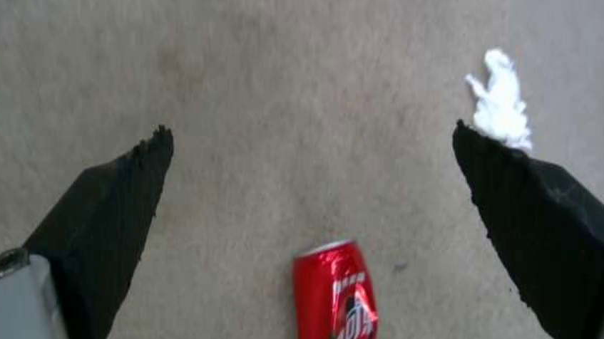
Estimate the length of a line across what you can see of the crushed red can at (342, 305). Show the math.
Real size ≈ 6.0 cm
Opposite edges: (296, 310), (375, 303)
Size in pixels = sqrt((375 - 296)^2 + (310 - 303)^2) = 79 px
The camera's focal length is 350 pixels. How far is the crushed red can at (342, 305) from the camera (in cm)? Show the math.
Depth = focal length * real size / size in pixels = 350 * 6.0 / 79 = 26.6 cm
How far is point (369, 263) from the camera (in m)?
0.318
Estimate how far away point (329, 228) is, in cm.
31.1
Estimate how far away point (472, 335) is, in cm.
35.1
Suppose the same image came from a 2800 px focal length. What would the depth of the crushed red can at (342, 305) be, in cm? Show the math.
Depth = focal length * real size / size in pixels = 2800 * 6.0 / 79 = 212.7 cm
